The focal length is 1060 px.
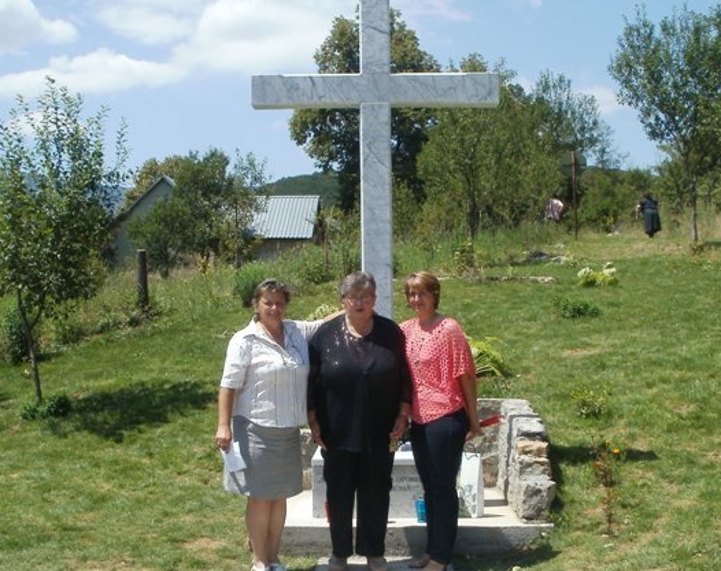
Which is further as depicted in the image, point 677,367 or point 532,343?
point 532,343

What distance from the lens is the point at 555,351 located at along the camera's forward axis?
38.7 feet

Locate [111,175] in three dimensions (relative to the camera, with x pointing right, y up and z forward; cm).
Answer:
(-274, 121, 1175)

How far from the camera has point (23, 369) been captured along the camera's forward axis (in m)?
14.7

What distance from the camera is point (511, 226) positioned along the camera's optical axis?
26.7 meters

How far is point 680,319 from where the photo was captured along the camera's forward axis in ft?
43.4

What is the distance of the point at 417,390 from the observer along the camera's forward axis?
5.75 metres

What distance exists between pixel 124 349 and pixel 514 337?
5699 mm

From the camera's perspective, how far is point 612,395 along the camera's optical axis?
9.46 m

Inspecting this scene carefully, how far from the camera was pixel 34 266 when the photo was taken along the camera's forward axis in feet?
36.1

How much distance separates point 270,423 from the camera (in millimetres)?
5609

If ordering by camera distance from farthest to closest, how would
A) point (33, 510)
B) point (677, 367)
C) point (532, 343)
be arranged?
point (532, 343) > point (677, 367) > point (33, 510)

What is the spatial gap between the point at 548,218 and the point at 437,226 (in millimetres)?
6015

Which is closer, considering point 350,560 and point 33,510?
point 350,560

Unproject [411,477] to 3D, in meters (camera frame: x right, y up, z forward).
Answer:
(0.32, -1.19, 6.57)

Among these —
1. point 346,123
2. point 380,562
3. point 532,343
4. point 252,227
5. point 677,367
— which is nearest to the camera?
point 380,562

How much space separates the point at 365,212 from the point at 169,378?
6350 mm

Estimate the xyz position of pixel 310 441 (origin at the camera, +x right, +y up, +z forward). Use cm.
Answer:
(-37, -115, 783)

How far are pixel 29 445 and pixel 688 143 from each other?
63.3 ft

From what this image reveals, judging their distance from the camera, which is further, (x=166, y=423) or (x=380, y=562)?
(x=166, y=423)

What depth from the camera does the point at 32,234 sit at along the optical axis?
36.1 feet

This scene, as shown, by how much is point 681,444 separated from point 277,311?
152 inches

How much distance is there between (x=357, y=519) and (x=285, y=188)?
2885 inches
